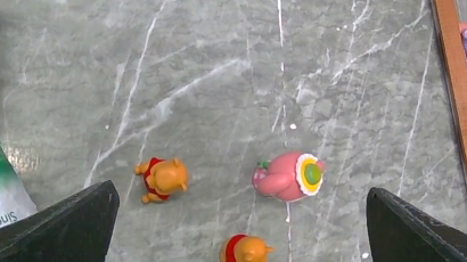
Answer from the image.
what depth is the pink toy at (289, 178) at 338 mm
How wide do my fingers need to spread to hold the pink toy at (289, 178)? 37 mm
